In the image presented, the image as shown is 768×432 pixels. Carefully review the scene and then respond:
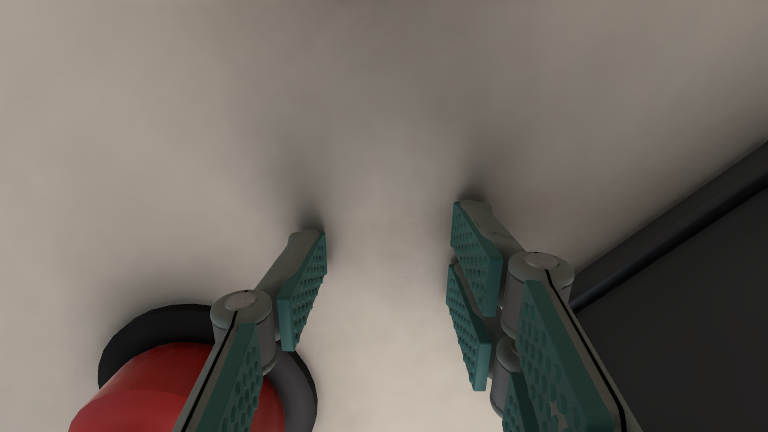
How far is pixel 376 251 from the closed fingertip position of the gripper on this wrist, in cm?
2.1

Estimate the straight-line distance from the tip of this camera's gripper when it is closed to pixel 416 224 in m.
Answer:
0.025

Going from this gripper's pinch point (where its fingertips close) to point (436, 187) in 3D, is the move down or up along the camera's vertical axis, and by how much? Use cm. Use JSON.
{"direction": "up", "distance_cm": 3.1}

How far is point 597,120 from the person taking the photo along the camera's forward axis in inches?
4.99

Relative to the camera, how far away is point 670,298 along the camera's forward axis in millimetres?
115

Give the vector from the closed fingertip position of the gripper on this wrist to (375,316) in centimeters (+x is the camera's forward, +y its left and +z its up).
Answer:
(3.0, 0.5, -2.3)

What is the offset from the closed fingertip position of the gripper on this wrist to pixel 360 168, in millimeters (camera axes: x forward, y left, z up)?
(8, 10, 38)

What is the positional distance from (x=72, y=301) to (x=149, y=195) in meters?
0.069

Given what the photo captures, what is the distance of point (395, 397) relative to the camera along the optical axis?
6.87 inches

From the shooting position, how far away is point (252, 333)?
0.085 m

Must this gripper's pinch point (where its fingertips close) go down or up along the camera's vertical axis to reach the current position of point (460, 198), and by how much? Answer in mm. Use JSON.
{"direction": "up", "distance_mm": 27}

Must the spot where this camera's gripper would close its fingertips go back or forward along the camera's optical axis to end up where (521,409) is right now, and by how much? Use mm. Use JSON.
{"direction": "back", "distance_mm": 48}

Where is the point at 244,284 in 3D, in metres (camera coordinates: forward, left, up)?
(0.156, 0.059, -0.029)

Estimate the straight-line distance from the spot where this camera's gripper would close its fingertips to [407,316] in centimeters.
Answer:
3.8

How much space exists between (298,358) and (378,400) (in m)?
0.044

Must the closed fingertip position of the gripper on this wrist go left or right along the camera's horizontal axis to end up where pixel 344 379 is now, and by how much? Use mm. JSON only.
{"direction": "left", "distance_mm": 20}

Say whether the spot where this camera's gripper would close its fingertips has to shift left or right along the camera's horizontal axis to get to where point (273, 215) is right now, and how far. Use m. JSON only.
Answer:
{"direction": "left", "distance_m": 0.045}

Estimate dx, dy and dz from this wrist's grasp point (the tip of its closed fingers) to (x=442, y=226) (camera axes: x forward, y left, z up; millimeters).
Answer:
(14, -22, 16)

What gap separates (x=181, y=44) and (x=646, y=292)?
6.98 inches

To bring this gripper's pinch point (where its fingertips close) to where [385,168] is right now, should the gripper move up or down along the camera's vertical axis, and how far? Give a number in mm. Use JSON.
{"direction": "up", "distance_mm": 38}
